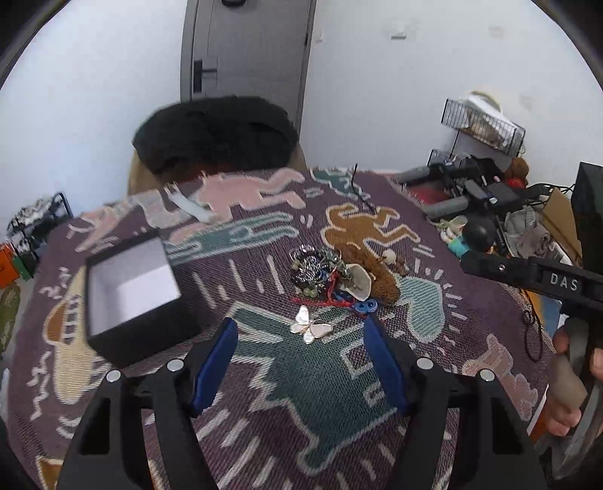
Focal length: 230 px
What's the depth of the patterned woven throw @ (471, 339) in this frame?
Roughly 222 millimeters.
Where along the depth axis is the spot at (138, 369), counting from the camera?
Roughly 163 millimeters.
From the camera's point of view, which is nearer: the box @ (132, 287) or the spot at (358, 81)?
The box @ (132, 287).
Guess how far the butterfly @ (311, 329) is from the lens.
Roughly 222 millimeters.
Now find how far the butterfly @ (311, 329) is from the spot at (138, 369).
Roughly 183 millimeters.
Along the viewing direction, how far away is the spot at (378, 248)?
Roughly 335 millimeters.
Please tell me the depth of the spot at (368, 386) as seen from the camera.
Roughly 185 millimeters.
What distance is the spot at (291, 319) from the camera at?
Roughly 235 millimeters.
